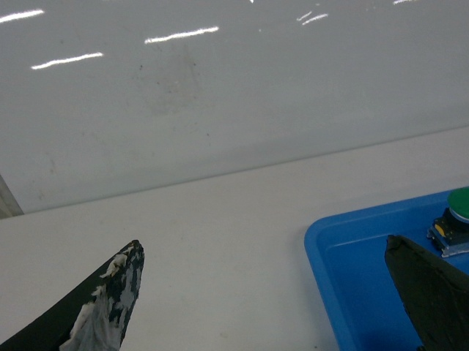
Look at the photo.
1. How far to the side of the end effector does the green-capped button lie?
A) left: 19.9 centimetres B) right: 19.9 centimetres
B) right: 19.9 centimetres
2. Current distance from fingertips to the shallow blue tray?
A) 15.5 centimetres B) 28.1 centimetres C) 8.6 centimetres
B) 28.1 centimetres
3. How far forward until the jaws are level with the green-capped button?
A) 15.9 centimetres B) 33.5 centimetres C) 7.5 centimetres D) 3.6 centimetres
A) 15.9 centimetres
